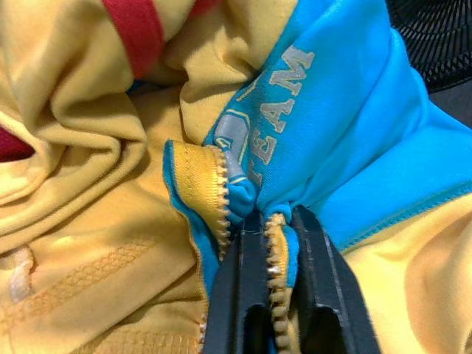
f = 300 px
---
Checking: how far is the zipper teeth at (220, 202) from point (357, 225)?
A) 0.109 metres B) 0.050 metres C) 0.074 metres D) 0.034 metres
B
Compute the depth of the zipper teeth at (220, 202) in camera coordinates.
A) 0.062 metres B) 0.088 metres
B
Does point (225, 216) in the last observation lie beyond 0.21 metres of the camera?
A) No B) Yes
A
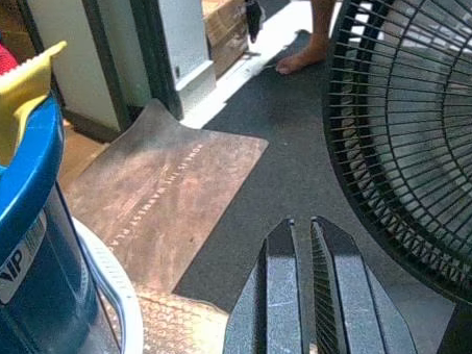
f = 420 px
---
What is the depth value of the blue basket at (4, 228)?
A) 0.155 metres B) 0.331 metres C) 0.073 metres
A
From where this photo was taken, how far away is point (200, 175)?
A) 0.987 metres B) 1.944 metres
A
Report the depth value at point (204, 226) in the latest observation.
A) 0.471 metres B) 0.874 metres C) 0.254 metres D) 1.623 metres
B
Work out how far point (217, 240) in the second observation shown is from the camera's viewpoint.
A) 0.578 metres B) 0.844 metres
B
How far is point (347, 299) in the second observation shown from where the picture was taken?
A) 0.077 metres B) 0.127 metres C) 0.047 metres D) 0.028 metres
A
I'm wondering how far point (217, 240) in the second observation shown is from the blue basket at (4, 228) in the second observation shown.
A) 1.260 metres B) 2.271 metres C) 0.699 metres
C
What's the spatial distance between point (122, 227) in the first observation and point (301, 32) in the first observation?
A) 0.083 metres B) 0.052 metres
A
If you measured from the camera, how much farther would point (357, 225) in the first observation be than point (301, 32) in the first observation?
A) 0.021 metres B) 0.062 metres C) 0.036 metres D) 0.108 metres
A
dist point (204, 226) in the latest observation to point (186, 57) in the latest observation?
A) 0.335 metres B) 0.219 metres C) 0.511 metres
C
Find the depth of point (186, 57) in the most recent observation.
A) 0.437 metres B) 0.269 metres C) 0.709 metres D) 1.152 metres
D
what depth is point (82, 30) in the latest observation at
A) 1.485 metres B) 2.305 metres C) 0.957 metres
C
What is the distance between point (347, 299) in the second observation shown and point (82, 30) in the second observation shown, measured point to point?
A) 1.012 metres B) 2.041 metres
A
